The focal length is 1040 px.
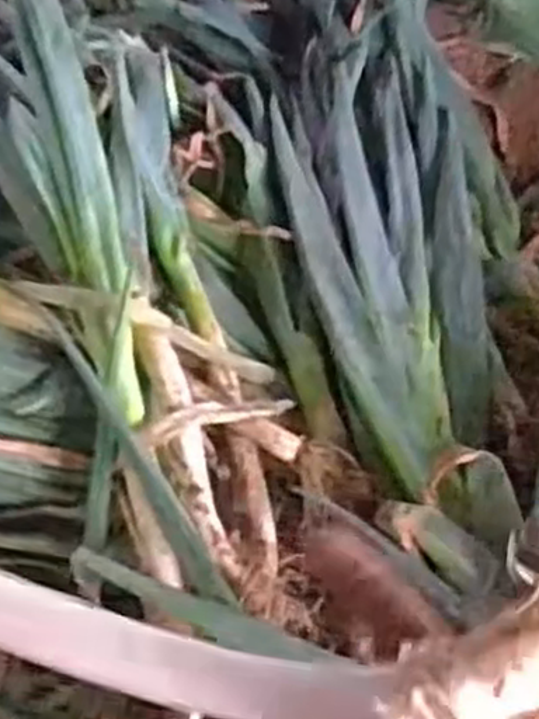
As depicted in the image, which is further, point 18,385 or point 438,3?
point 438,3

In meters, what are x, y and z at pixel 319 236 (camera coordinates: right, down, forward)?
(0.043, -0.104, 0.885)

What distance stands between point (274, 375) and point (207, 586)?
0.206m

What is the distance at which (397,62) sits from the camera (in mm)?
1146

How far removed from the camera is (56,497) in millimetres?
741

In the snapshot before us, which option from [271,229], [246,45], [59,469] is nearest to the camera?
[59,469]

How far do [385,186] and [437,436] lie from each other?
0.298 metres

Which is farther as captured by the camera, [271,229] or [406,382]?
[271,229]

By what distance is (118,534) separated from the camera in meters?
0.711

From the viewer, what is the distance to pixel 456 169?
102.4 cm

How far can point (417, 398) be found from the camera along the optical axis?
2.519ft

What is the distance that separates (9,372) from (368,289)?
0.940 feet

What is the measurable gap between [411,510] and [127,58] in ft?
1.803

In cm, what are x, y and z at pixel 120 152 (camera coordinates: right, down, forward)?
(-12.5, -17.4, 89.2)

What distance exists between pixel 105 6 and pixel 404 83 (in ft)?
1.389

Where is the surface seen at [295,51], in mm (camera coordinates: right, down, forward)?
(31, -351, 1198)

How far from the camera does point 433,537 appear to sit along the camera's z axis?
68.6 centimetres

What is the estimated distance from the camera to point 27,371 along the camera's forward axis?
2.456ft

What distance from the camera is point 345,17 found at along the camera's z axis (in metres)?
1.232

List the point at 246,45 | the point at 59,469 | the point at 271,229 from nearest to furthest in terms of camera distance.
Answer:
the point at 59,469 → the point at 271,229 → the point at 246,45

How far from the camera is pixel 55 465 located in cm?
73.1

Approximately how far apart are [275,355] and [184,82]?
0.367 metres
